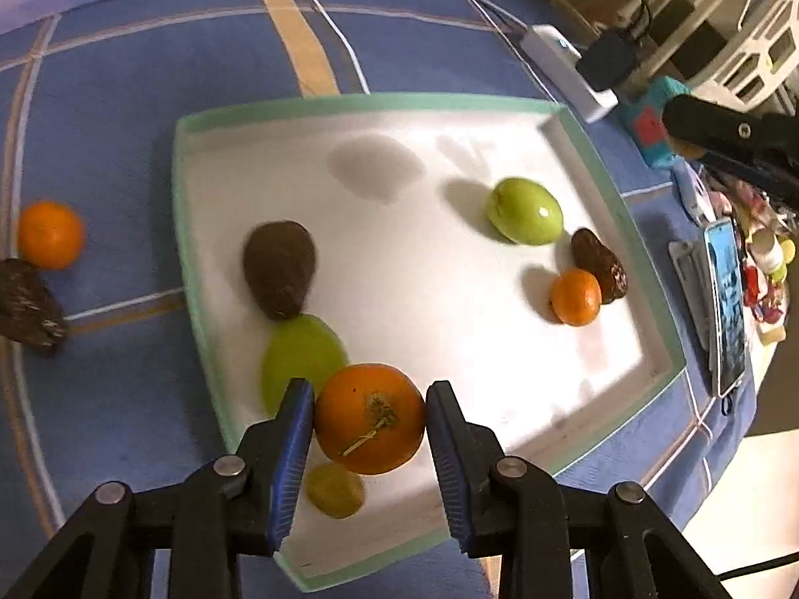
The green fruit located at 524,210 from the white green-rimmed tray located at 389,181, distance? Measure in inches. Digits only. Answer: 3.2
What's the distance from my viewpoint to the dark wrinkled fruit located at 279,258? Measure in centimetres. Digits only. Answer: 17.0
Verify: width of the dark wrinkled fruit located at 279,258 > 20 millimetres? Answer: yep
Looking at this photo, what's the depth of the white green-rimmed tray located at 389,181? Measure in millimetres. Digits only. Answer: 235
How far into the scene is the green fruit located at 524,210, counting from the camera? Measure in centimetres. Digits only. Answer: 21.5
